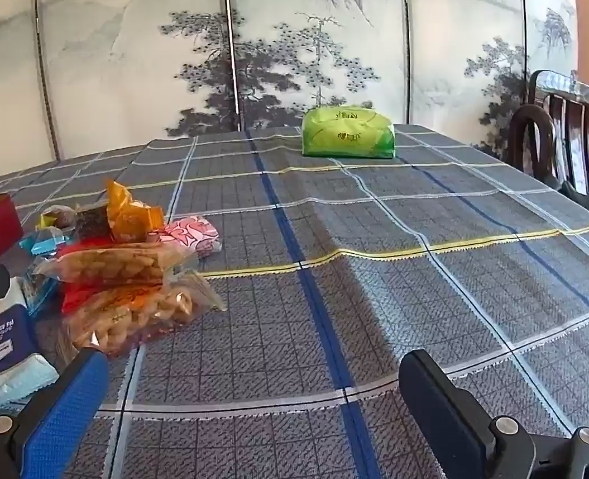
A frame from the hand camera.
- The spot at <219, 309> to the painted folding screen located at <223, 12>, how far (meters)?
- ~0.754 m
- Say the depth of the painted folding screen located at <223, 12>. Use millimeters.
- Depth: 671 mm.
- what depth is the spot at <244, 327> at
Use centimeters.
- Looks like 18.9 cm.
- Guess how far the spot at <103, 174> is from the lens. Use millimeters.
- The camera is 479 mm from the spot at <103, 174>.
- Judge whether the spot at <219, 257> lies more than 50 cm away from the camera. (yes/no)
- no
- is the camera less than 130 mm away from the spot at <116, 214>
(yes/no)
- no
